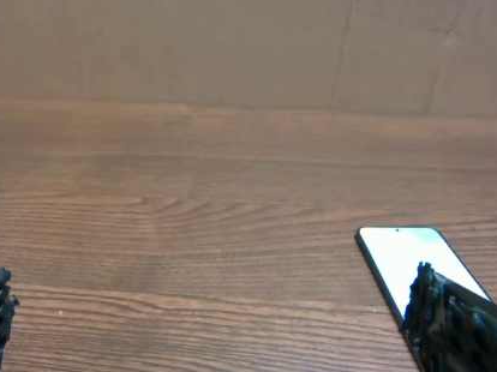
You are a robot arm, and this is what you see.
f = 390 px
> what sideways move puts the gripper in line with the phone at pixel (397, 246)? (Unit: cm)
17 right
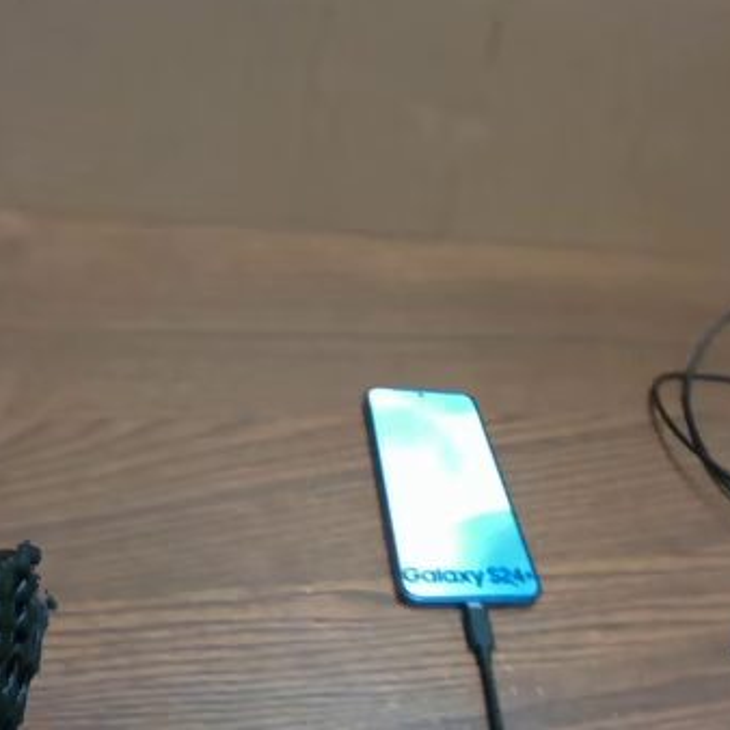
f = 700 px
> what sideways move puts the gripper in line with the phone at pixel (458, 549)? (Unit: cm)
4 right
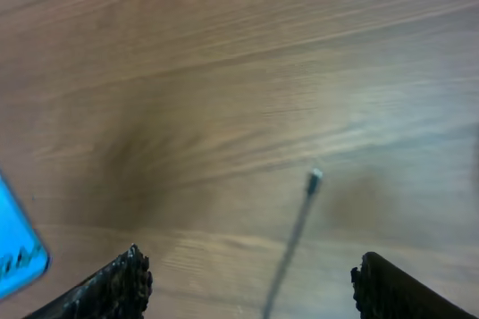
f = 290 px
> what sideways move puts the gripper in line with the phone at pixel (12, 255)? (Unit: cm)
12 left
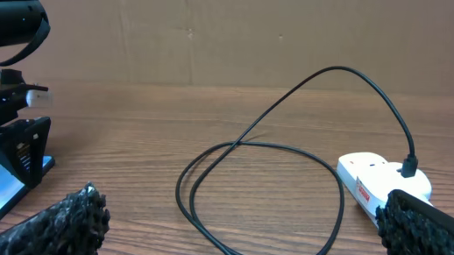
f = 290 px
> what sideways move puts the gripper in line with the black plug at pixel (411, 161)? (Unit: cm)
16 right
